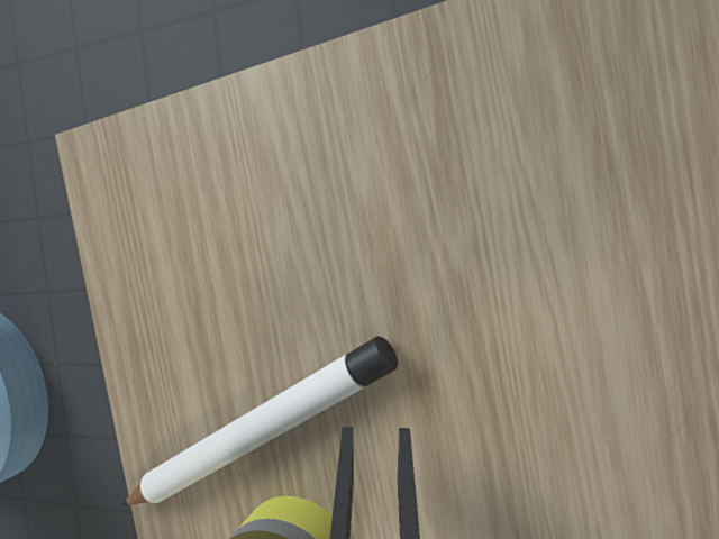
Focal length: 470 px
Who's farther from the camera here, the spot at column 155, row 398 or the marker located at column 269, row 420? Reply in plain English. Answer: Probably the spot at column 155, row 398.
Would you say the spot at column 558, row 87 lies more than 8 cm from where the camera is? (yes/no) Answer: Yes.
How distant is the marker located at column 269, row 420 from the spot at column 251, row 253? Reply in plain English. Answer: It comes to 6.3 cm.
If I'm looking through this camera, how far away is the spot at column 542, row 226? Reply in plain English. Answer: I'd say 14.8 cm.
